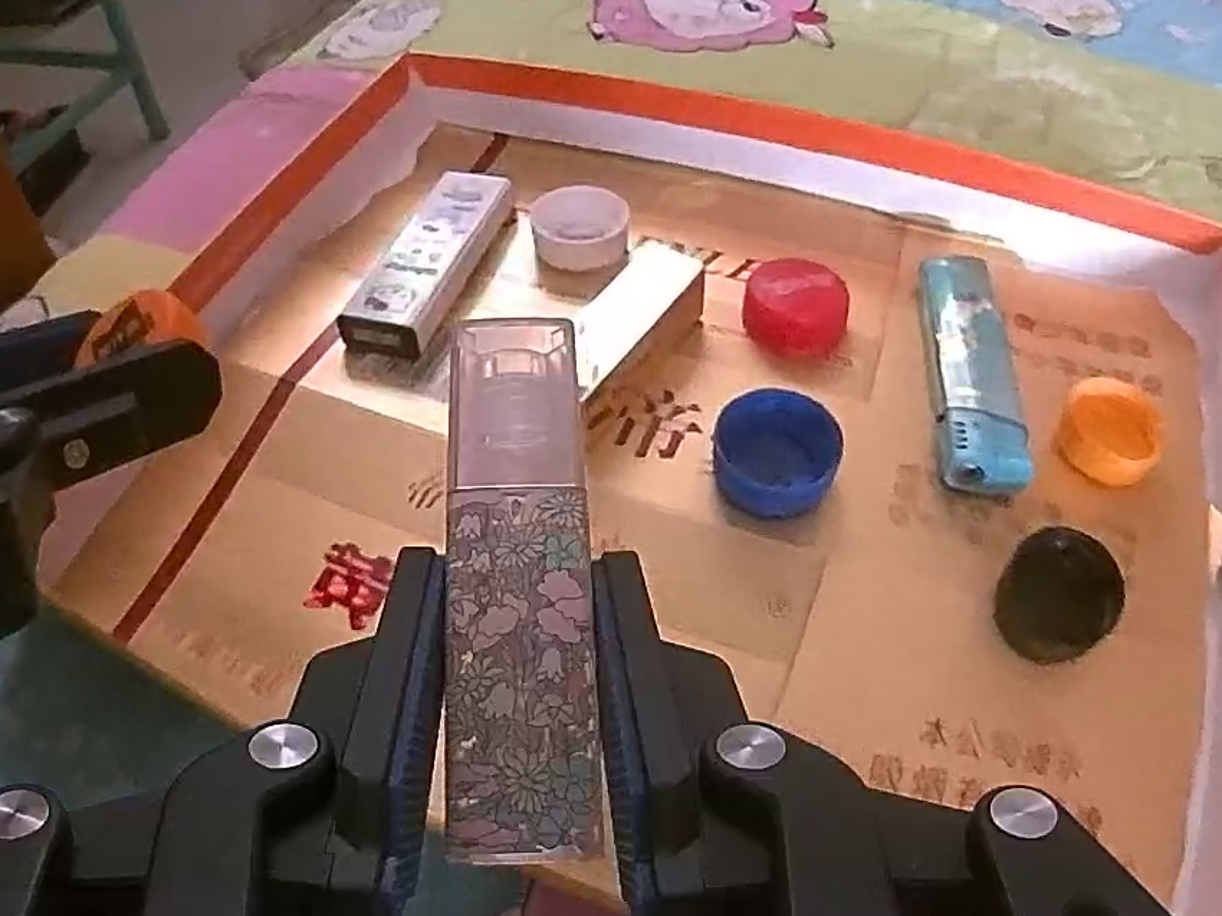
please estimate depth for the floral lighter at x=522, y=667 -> I'd estimate 10.7 cm.
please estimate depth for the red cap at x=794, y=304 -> I'd estimate 23.3 cm.
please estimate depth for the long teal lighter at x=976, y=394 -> I'd estimate 20.2 cm.
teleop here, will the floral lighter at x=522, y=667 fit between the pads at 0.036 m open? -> Yes
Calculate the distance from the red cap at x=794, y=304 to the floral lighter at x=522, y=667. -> About 15.4 cm apart.
